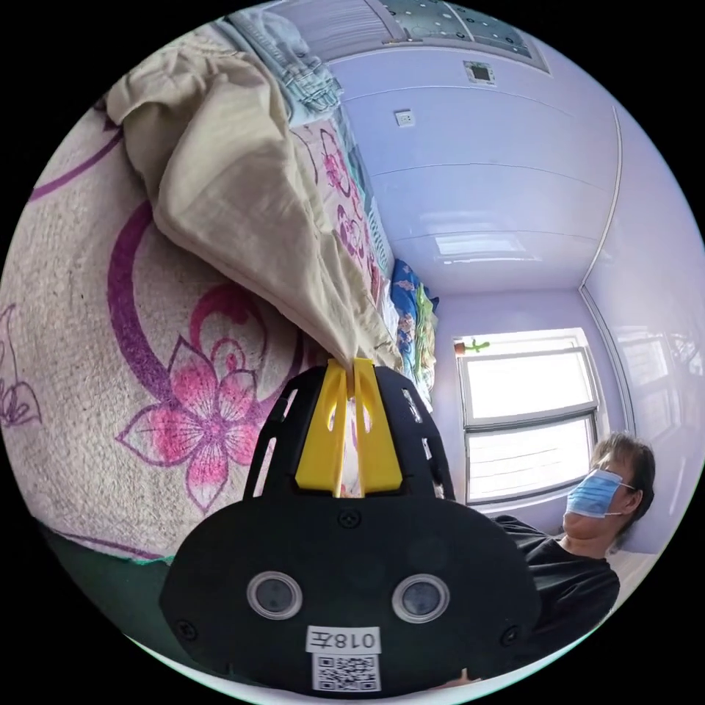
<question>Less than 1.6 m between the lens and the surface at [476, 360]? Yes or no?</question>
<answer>No.</answer>
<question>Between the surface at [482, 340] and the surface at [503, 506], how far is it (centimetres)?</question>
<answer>179.8</answer>
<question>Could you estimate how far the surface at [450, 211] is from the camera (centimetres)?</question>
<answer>142.3</answer>
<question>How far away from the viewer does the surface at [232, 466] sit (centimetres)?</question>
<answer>17.9</answer>
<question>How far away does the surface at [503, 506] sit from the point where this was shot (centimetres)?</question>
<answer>140.0</answer>
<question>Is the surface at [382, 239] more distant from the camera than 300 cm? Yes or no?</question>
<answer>No.</answer>
